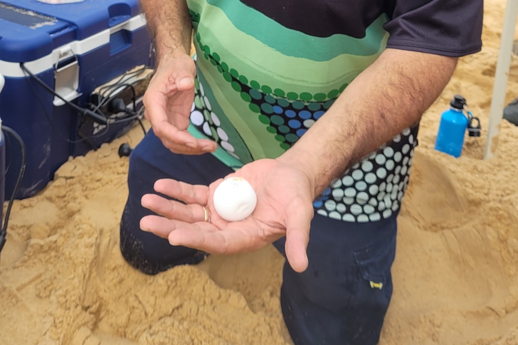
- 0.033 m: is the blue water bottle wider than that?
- Yes
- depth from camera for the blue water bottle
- 2.45 m
